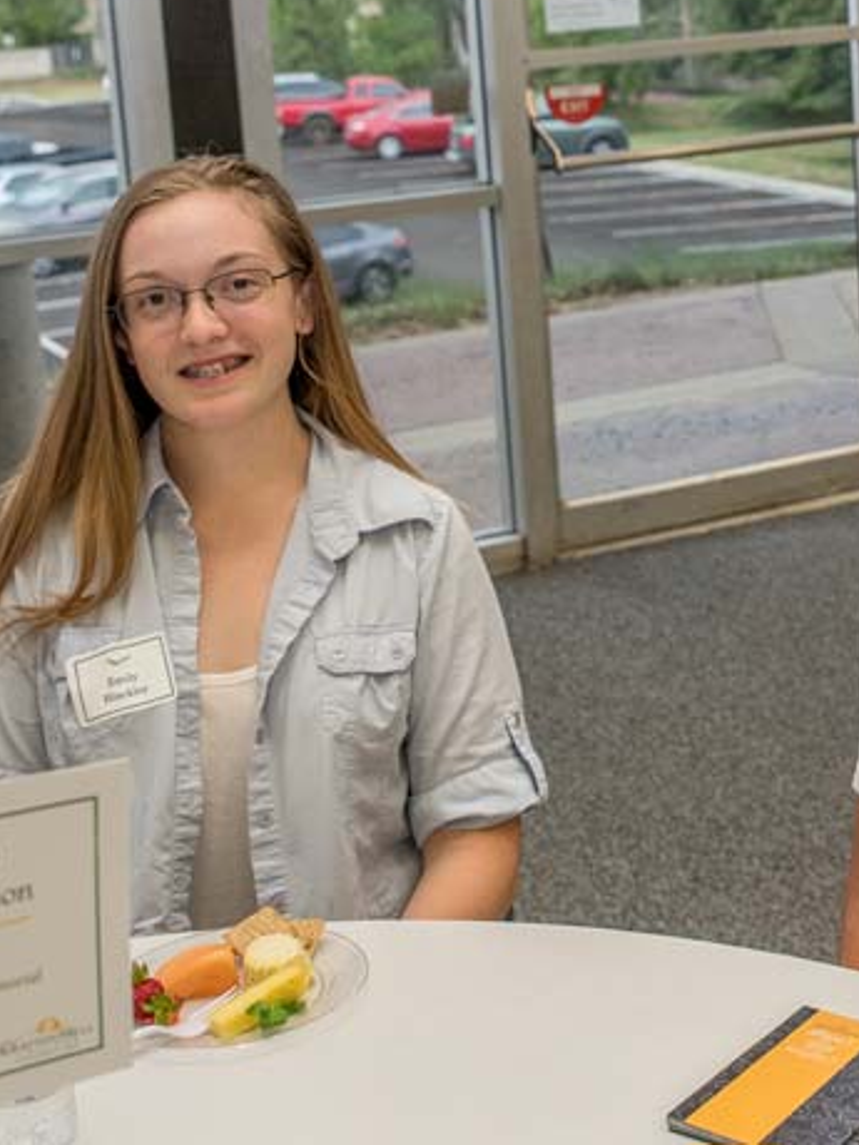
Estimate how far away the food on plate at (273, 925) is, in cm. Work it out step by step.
Opposite edges: (223, 934), (324, 931)
Actual size ≈ 7.7 cm
Size in pixels = √((324 − 223)² + (934 − 931)²) = 101 px
Focal length ≈ 2200 px
Distance from the camera = focal length × actual size / size in pixels = 2200 × 7.7 / 101 = 167.7 cm
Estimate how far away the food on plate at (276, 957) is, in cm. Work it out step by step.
Opposite edges: (243, 979), (309, 951)
Actual size ≈ 5.3 cm
Size in pixels = √((309 − 243)² + (979 − 951)²) = 72 px
Distance from the camera = focal length × actual size / size in pixels = 2200 × 5.3 / 72 = 161.9 cm
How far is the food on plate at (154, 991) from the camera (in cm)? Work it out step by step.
Opposite edges: (145, 964), (145, 1026)
Actual size ≈ 4.5 cm
Size in pixels = 1026 − 964 = 62 px
Distance from the camera = focal length × actual size / size in pixels = 2200 × 4.5 / 62 = 159.7 cm
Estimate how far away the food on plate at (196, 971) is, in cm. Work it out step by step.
Opposite edges: (153, 971), (240, 971)
Actual size ≈ 6.4 cm
Size in pixels = 240 − 153 = 87 px
Distance from the camera = focal length × actual size / size in pixels = 2200 × 6.4 / 87 = 161.8 cm
